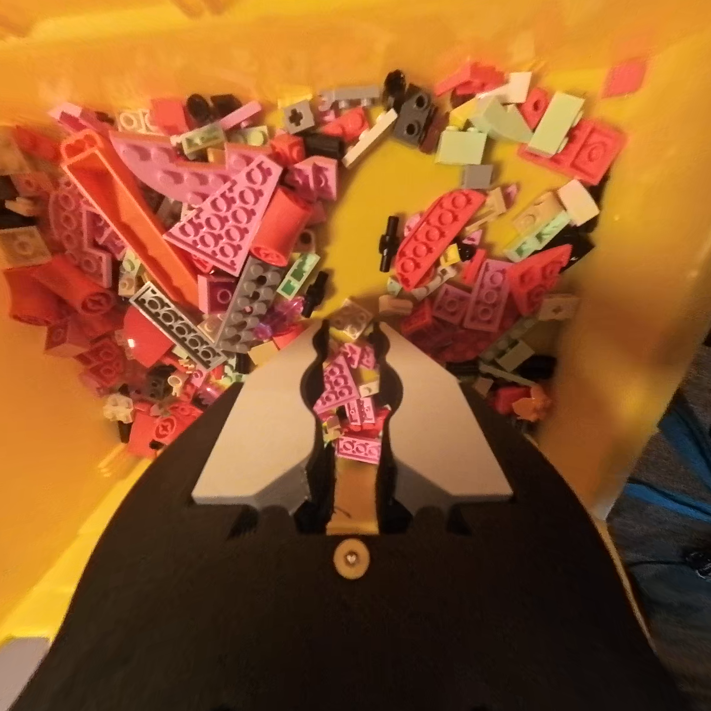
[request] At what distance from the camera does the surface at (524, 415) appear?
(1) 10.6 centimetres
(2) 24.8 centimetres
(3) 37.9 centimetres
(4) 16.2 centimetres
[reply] 4
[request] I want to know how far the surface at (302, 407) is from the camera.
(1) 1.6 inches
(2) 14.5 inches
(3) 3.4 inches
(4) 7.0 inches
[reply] 3
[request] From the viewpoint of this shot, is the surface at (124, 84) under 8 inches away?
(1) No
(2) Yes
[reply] 2
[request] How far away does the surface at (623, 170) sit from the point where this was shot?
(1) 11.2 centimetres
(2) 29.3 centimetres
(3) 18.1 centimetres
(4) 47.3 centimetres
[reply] 1
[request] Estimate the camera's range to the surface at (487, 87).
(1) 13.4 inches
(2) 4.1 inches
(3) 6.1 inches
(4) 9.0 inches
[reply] 2
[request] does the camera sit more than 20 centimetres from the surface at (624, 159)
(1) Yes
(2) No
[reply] 2
